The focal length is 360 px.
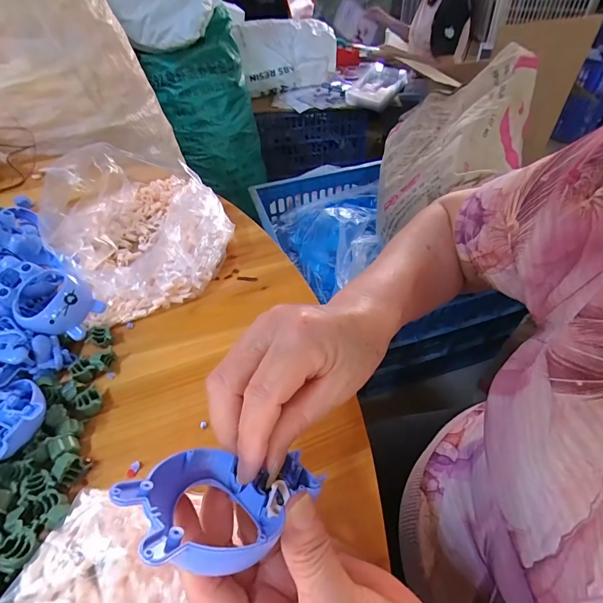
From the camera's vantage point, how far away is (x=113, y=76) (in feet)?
2.26

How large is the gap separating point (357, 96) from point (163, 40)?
2.671 feet

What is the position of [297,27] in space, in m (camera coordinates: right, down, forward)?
(-0.021, -1.375, 1.826)

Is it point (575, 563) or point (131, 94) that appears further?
point (131, 94)

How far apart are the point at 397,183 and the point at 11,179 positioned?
0.84m

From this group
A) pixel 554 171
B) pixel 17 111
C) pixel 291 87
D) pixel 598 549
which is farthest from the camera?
pixel 291 87

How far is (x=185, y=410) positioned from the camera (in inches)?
11.20

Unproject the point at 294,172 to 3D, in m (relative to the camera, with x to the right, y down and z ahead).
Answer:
(-0.040, -0.705, 1.987)

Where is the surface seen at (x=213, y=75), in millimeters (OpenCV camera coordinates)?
(-322, -827, 1334)

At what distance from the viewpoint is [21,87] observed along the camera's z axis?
0.61 m

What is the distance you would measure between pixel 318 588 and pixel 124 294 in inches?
11.39

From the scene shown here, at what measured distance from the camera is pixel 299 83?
185.9cm

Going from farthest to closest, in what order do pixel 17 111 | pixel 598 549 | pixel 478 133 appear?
pixel 478 133 → pixel 17 111 → pixel 598 549

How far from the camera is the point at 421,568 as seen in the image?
11.62 inches

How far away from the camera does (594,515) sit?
18.8 cm

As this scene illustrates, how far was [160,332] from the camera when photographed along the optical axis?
340mm

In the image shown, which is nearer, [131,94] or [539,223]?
[539,223]

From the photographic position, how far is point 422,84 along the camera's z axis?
5.225 feet

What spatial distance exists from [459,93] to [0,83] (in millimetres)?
1081

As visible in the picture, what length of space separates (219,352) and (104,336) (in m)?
0.11

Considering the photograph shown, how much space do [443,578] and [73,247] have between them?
0.46 m

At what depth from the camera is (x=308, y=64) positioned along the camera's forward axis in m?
1.84

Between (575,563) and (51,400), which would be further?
(51,400)
